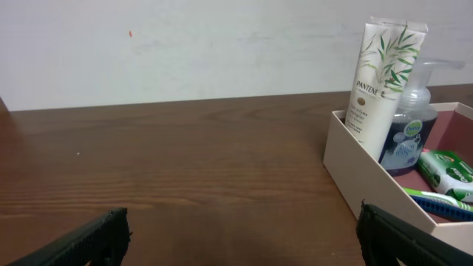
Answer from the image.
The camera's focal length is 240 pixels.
How far does the blue pump bottle near (408, 131) sit from the gripper fingertips? Reply in plain English.
Answer:
Distance from the claw tips to the blue pump bottle near (408, 131) is estimated at 30.2 centimetres.
To line the hand up with the white Pantene tube near (382, 83), how far left or right, and how far up or down? Reply in plain English.
Answer:
In the plane normal to the approach direction, the tool must move to align with the white Pantene tube near (382, 83) by 15.1 centimetres right and 1.0 centimetres up.
How far are the fingers' ends from the green packet near (450, 170)? Reply in plain English.
Answer:
Right now, the green packet near (450, 170) is 34.8 centimetres from the gripper tips.
The white Pantene tube near (382, 83) — how far ahead of the fingertips along the approach axis? Reply in plain English.
Answer:
Looking down the gripper's axis, the fingertips are behind the white Pantene tube near (382, 83) by 17.6 centimetres.
